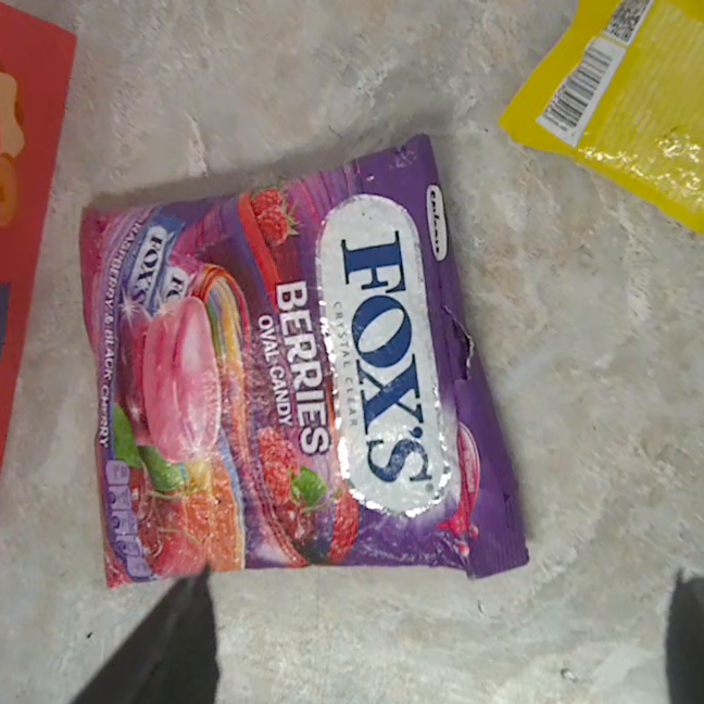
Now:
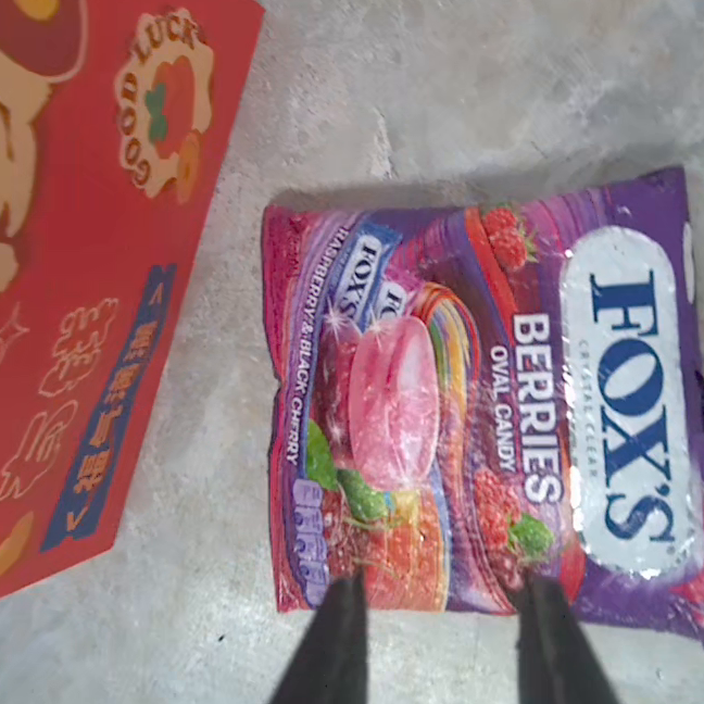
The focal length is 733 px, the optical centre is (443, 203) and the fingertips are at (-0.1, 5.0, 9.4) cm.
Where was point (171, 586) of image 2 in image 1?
[40, 592]
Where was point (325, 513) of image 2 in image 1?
[132, 489]
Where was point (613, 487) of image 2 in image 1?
[372, 434]
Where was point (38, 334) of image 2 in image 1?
out of view
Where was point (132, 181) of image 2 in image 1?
out of view
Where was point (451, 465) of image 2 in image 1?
[236, 430]
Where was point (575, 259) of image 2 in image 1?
[328, 227]
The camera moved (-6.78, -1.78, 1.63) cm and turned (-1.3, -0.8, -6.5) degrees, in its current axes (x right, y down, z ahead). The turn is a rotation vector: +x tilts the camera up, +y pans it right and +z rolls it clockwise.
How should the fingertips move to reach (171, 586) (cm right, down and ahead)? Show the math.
Same point in image 1: (40, 592)
Lens distortion: small
Corrected for the turn = (40, 592) rotated by (1.3, 0.8, 6.5) degrees = (18, 522)
Parallax in x = 18 - 171 = -153 px
Pixels from centre = 18 - 443 = -425 px
Depth = (focal length * move right - pixels from centre * move ahead) / parallax = (733 * (-6.78) - (-425) * 1.63) / (-153) = (-4969.74 - (-692.75)) / (-153) = -4276.99 / (-153) = 28.0 cm
Right of the camera ≈ -10.4 cm
Down from the camera ≈ 13.7 cm
Offset = (right, down, depth) - fingertips = (-10.4, 13.7, 28.0) - (-0.1, 5.0, 9.4) = (-10.3, 8.7, 18.6) cm
Between the fingers? no
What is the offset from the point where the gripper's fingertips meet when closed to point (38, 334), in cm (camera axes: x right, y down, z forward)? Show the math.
Same point in image 1: out of view, so can't triangulate
Estimated depth ≈ 20.4 cm
Right of the camera ≈ -11.2 cm
Down from the camera ≈ 3.4 cm
Offset = (right, down, depth) - fingertips = (-11.2, 3.4, 20.4) - (-0.1, 5.0, 9.4) = (-11.1, -1.6, 11.0) cm
Between the fingers? no
